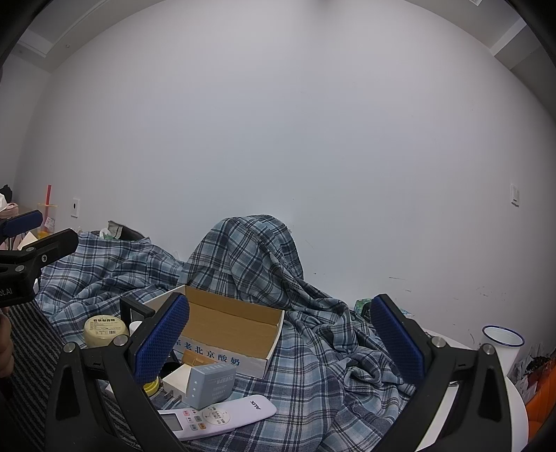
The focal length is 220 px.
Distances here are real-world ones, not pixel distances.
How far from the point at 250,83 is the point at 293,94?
0.519ft

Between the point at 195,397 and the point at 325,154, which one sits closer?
the point at 195,397

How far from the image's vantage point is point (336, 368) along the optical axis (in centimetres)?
25.8

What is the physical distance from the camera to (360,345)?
35.2 cm

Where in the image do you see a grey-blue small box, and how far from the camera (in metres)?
(210,386), 0.171 metres

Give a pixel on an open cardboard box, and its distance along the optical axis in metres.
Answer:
(229, 324), 0.400 metres

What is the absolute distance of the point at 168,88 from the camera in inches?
26.21

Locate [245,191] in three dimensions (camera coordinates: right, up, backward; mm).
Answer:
(-96, 105, -640)

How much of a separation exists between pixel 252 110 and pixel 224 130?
114 millimetres

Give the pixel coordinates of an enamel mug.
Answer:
(502, 343)

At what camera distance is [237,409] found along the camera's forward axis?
17.0cm

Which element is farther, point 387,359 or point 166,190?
point 166,190

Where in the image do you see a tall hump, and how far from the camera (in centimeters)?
(248, 253), 48.2 centimeters

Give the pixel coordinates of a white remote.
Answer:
(218, 417)

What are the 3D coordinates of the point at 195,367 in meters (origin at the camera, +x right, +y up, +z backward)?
(-0.084, -0.143, -0.173)

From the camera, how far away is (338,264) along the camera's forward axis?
2.019 ft

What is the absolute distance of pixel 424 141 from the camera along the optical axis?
0.580 metres

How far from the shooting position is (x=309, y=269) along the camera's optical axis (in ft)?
2.046

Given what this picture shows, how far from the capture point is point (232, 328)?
0.390m

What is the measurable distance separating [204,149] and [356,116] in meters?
0.510

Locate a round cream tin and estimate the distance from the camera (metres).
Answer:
[105, 331], 0.190 metres

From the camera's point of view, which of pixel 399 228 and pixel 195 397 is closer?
pixel 195 397

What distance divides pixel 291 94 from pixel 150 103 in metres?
0.578
